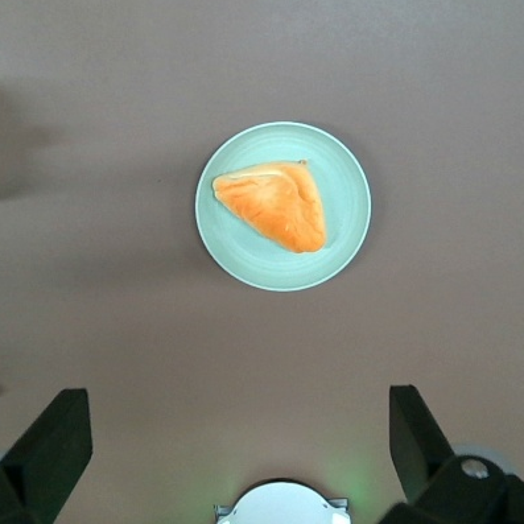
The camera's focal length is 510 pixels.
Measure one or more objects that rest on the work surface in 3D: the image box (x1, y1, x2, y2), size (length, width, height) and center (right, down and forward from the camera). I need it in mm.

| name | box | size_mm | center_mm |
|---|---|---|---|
| light green plate | [195, 121, 371, 292] | [196, 194, 18] | [25, -62, 589] |

